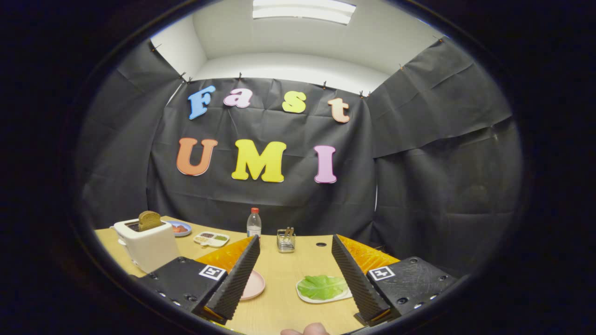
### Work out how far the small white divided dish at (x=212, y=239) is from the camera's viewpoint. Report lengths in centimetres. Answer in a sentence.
Seen from the camera, the small white divided dish at (x=212, y=239) lies at a depth of 52.4 cm.

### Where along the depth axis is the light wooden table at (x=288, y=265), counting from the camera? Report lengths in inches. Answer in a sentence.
The light wooden table at (x=288, y=265) sits 16.7 in from the camera.

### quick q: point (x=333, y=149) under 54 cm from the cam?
no

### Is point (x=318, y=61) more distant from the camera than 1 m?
yes

